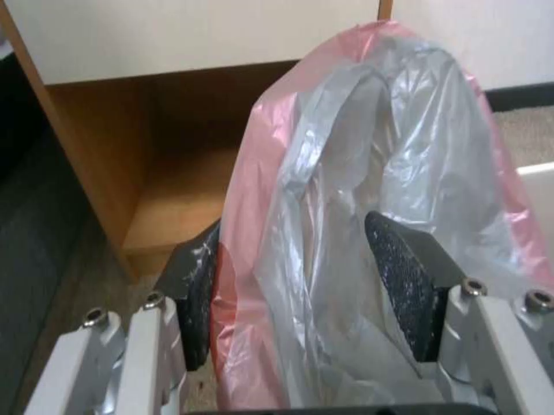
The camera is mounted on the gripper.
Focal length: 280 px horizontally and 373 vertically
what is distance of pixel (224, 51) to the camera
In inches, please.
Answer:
Around 11.7 inches.
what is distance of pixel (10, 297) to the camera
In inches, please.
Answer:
Around 15.1 inches.
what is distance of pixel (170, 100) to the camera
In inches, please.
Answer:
Around 24.1 inches.
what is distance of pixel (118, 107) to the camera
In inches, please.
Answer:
Around 17.3 inches.
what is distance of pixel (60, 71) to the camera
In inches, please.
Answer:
Around 11.7 inches.
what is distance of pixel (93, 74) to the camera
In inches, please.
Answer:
Around 11.9 inches.
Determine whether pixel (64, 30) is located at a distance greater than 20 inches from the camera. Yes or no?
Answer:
No.
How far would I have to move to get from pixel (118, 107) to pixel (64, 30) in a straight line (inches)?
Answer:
Around 6.6 inches.
